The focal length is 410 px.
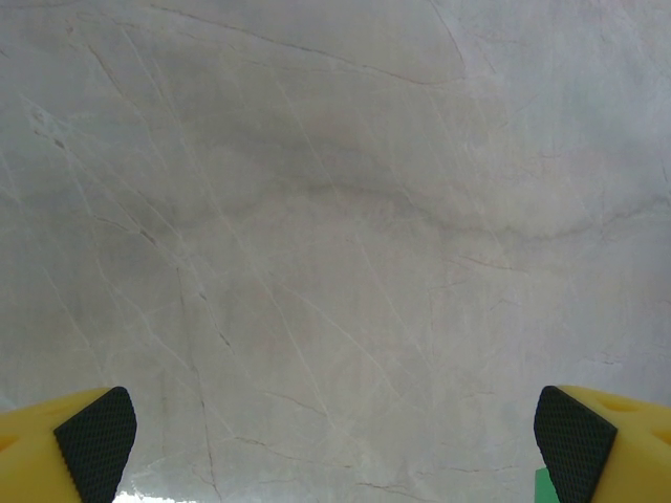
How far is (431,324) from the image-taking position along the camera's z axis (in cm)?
16.6

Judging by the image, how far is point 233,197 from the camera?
129 millimetres

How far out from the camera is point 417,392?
6.48 inches

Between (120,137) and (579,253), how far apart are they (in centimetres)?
20.9

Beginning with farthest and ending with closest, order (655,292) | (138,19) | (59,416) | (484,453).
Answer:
1. (655,292)
2. (484,453)
3. (138,19)
4. (59,416)

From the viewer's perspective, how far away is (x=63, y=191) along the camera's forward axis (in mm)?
109

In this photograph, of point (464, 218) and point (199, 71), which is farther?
point (464, 218)

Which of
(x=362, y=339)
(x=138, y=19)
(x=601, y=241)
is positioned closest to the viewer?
(x=138, y=19)

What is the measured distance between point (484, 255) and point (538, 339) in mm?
55

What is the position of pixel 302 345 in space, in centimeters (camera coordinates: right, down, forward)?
(-0.9, 3.2, 14.2)

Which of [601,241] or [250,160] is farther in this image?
[601,241]

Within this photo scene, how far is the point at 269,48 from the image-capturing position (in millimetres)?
132

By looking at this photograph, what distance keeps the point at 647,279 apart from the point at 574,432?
0.684 feet

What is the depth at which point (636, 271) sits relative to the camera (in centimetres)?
23.1

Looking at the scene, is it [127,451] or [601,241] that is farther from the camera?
[601,241]

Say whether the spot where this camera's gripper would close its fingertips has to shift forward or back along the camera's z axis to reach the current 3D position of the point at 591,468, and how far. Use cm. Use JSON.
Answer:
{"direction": "back", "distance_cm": 1.8}

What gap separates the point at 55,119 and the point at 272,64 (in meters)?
0.065

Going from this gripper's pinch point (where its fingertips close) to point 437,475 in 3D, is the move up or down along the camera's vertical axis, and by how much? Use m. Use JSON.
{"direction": "down", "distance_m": 0.058}

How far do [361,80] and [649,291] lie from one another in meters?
0.214

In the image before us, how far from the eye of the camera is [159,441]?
12.3 centimetres

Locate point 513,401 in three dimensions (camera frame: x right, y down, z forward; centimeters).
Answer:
(8.5, 6.9, 19.0)

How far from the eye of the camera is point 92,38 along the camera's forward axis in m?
0.110

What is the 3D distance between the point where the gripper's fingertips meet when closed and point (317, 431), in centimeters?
6.0

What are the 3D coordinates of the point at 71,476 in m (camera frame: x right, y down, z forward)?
(-0.046, 0.040, 0.073)

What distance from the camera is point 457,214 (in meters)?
0.170

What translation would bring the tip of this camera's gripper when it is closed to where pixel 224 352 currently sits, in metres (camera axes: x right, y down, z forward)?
(-0.034, -0.004, 0.037)

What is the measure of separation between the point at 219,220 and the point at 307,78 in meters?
0.057
